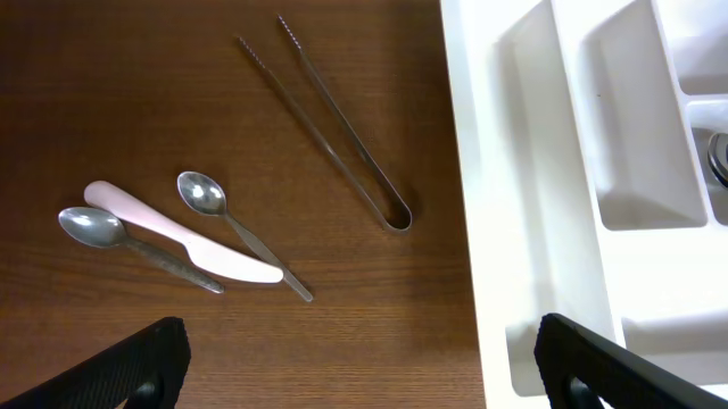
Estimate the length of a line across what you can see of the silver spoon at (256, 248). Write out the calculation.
Real size ≈ 14.0 cm
Edge pixels: (181, 173), (310, 301)
Size in pixels = √((310 - 181)² + (301 - 173)²) = 182 px
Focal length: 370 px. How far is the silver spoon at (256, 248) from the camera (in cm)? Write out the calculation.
Depth = focal length · real size / size in pixels = 370 · 14.0 / 182 = 28.5 cm
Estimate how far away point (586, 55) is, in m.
0.34
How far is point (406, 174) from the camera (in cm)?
30.9
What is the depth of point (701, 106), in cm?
28.2
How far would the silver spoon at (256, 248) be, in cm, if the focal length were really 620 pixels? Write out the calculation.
Depth = focal length · real size / size in pixels = 620 · 14.0 / 182 = 47.7 cm
